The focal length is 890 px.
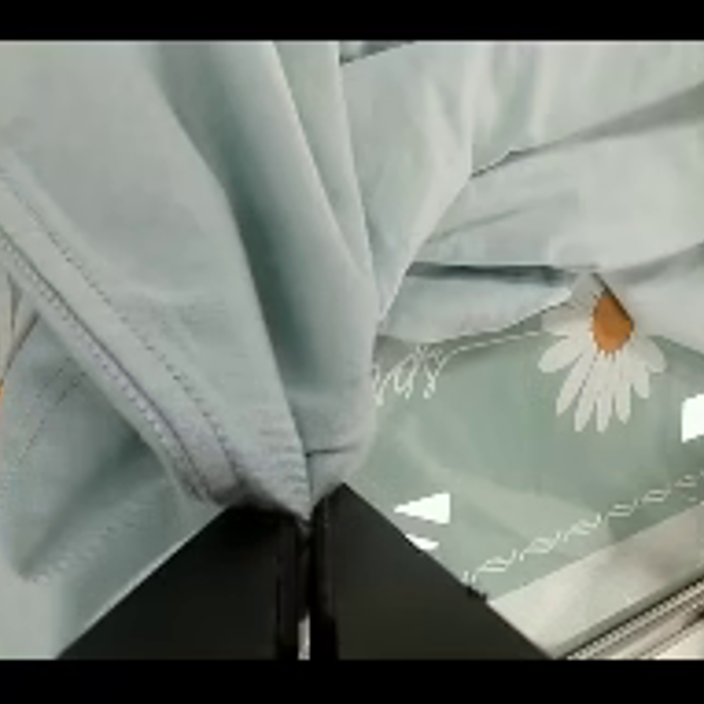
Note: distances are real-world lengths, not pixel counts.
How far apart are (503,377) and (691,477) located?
0.621ft

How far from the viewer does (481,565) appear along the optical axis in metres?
0.415

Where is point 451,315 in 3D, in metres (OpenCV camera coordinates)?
(0.040, -0.015, 0.356)

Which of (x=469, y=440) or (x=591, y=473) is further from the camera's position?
(x=591, y=473)

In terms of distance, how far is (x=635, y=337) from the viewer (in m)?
0.466

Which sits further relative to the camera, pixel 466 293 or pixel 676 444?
pixel 676 444

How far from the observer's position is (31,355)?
25.2 centimetres

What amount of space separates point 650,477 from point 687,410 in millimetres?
46

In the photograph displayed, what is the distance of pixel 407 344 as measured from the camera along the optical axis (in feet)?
1.188

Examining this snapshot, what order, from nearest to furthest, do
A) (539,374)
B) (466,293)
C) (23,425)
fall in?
(23,425) < (466,293) < (539,374)

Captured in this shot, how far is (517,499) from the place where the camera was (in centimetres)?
42.5

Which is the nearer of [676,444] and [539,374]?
[539,374]

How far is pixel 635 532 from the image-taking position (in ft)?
1.628

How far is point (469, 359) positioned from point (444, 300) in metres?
0.043

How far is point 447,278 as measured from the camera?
35.6 centimetres

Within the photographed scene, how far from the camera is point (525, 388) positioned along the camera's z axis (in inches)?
16.34

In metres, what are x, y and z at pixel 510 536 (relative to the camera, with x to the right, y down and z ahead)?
(0.076, 0.088, 0.425)

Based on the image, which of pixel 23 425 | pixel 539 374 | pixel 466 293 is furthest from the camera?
pixel 539 374

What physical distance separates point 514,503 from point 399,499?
0.250 feet

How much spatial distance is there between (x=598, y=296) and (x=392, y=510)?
0.509 ft

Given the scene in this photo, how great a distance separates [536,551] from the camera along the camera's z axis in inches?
17.34

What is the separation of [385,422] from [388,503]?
36mm

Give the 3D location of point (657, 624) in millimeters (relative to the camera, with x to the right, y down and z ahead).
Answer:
(175, 156, 512)
